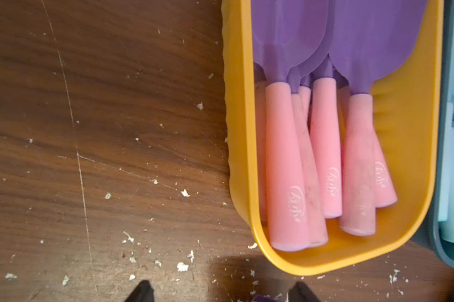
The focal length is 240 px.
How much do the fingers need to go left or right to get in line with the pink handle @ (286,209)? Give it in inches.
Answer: 1.8 to the right
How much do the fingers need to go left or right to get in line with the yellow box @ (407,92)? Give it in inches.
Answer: 6.0 to the right
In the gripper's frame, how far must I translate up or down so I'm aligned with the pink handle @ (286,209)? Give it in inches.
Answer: 0.8 down
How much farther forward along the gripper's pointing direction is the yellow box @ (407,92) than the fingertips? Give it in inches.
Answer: 5.0
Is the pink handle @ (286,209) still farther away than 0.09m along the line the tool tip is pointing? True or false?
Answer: false
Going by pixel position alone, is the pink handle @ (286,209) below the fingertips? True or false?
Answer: false
